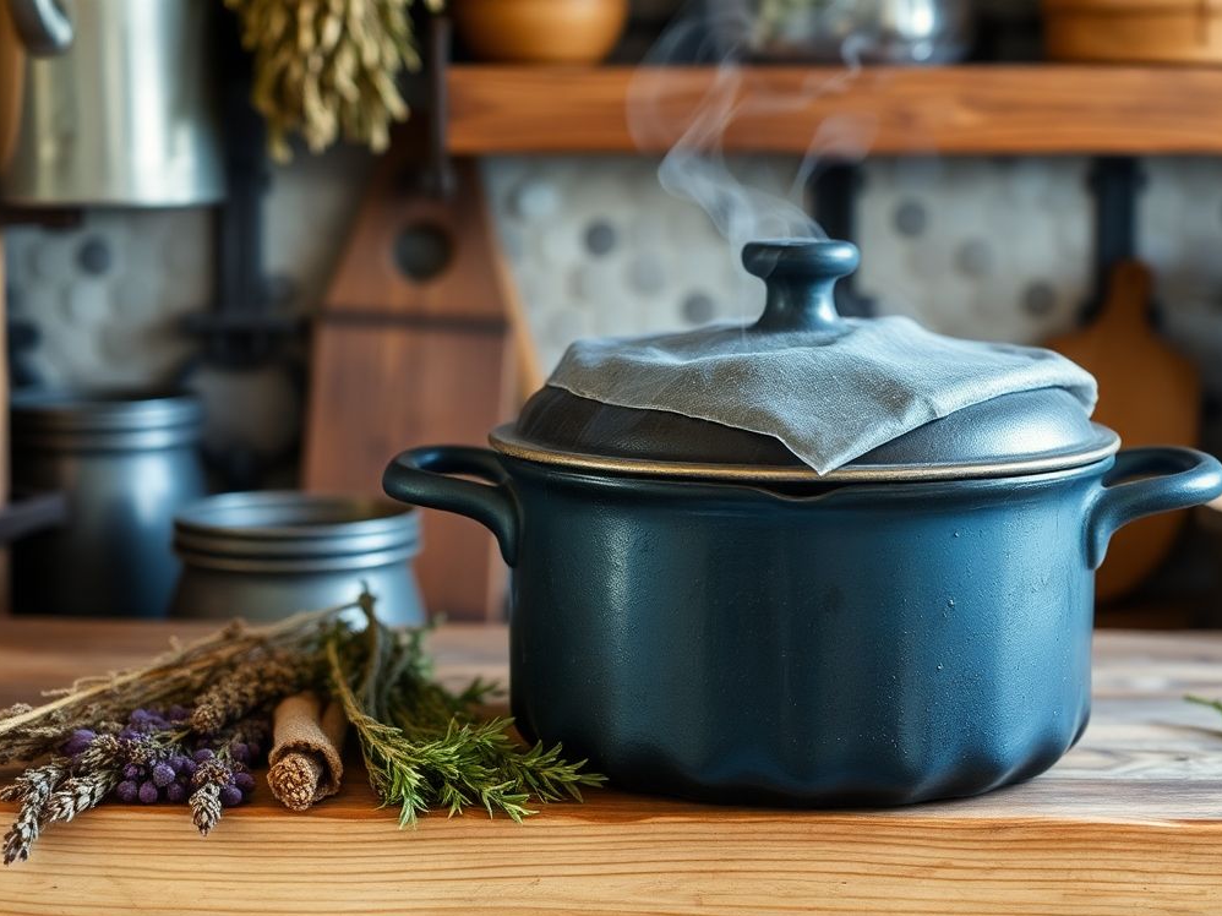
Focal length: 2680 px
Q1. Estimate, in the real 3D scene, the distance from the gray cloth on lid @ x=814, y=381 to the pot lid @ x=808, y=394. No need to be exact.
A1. 0.01 metres

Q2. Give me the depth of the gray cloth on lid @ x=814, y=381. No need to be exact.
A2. 1.04 metres

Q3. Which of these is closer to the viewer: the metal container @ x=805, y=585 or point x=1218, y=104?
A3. the metal container @ x=805, y=585

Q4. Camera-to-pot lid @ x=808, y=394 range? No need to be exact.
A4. 1.03 metres

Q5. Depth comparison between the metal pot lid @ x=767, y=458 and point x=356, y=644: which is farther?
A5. point x=356, y=644

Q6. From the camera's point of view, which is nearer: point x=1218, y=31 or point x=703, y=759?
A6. point x=703, y=759

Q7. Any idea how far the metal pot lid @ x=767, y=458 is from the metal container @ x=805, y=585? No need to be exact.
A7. 0.05 metres

